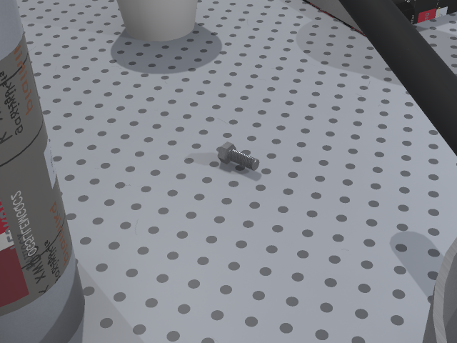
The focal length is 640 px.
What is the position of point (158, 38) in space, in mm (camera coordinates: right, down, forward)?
(-62, -119, 570)

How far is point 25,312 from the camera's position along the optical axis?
0.913 feet

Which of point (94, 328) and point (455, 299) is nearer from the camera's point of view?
point (455, 299)

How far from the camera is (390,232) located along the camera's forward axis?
14.46 inches

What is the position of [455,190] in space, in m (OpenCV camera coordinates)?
(0.142, 0.012, 0.397)

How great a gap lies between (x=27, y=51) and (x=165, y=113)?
0.764ft

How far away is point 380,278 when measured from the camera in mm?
339

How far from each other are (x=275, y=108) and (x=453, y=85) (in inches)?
7.93

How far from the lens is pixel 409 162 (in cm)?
42.1

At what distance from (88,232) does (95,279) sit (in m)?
0.038

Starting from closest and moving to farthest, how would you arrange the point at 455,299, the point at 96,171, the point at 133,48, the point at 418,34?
1. the point at 455,299
2. the point at 418,34
3. the point at 96,171
4. the point at 133,48

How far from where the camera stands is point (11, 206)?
24.8 centimetres

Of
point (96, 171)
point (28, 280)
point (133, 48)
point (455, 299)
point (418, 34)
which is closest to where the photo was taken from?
point (455, 299)

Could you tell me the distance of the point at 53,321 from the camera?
0.294 m

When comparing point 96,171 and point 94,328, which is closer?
point 94,328

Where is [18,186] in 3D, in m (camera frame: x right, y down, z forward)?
(-0.082, 0.006, 0.247)

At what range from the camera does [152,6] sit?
546 mm

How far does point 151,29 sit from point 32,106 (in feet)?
1.089

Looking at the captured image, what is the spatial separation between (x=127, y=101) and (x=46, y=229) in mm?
233

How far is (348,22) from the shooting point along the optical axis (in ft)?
1.936

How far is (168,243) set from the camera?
1.193ft

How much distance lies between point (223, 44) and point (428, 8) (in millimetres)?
195

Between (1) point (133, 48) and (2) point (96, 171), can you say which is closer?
(2) point (96, 171)
